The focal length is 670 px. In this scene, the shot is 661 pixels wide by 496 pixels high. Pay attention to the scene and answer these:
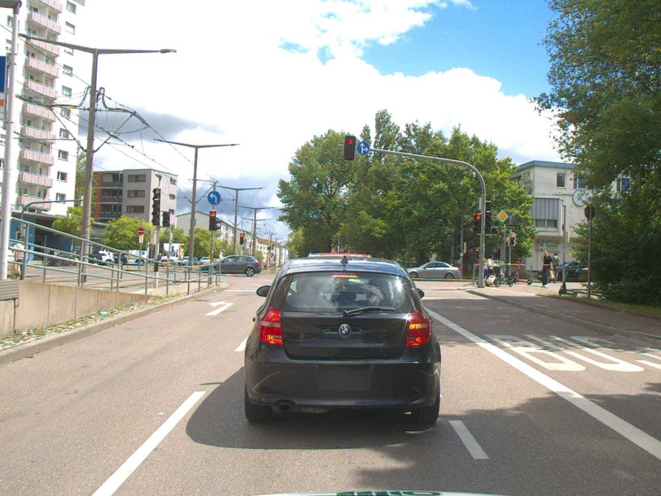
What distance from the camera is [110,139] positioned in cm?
2888

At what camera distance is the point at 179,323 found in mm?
13628

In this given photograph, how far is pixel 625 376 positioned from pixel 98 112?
2578 cm

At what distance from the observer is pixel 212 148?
2093 inches

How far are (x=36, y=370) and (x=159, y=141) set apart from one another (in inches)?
1836

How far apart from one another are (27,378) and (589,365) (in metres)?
7.18

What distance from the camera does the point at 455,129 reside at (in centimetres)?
7164

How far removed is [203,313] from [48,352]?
20.9ft

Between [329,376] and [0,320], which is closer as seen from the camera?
[329,376]

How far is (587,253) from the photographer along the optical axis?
22.9 m

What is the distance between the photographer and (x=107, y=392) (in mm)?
7169

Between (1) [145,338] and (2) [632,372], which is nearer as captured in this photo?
(2) [632,372]

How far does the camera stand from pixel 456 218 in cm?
5514

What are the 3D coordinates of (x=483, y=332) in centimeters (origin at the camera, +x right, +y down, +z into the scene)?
(295, 156, 1274)

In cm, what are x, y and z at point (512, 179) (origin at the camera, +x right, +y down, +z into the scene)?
(1849, -668, 6715)

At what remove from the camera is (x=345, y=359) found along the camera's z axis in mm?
5338

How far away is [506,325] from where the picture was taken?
14278 millimetres

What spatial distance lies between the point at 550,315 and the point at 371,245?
5427 cm

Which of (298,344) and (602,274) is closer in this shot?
(298,344)

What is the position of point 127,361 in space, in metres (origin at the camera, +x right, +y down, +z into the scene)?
(-2.71, 1.44, 9.00)

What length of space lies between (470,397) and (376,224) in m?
57.8

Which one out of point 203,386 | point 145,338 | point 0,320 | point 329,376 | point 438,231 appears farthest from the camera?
point 438,231

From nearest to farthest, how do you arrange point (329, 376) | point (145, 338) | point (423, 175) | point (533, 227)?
1. point (329, 376)
2. point (145, 338)
3. point (533, 227)
4. point (423, 175)
